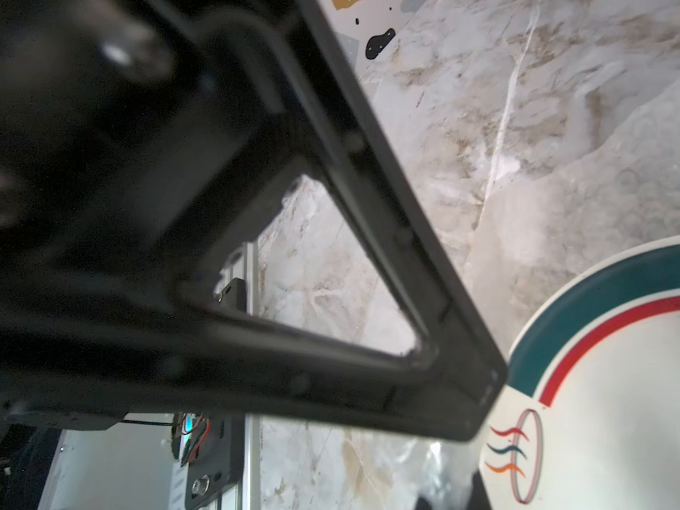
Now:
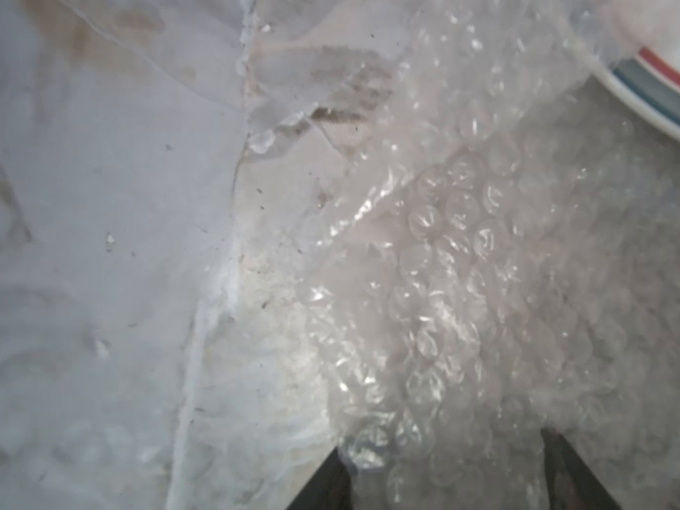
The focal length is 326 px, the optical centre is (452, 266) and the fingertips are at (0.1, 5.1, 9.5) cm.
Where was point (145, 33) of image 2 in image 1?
[384, 486]
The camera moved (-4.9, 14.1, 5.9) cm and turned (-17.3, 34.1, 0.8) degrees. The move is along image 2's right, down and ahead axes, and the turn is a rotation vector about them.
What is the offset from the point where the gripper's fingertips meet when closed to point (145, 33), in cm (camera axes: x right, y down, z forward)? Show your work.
Match in image 1: (384, 486)
Lens distortion: small, but non-square pixels can throw off triangulation
Depth ≈ 10.9 cm
Right of the camera ≈ -10.3 cm
Down from the camera ≈ -7.3 cm
Offset = (right, down, depth) - fingertips = (-10.3, -7.3, 10.9) - (0.1, 5.1, 9.5) = (-10.4, -12.4, 1.4) cm
Is that point where the fingertips would close? no
